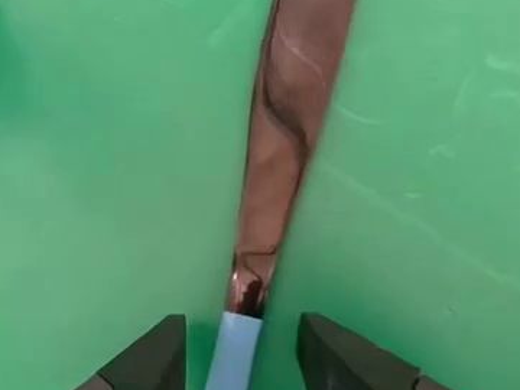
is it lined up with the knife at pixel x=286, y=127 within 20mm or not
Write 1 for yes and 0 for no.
0
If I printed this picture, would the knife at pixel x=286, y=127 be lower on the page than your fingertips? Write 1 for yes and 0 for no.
0
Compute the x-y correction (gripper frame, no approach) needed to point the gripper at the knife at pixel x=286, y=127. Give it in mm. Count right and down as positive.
[8, -46]
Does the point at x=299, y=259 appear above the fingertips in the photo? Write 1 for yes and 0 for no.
1
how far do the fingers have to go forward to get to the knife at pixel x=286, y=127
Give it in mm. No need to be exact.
17
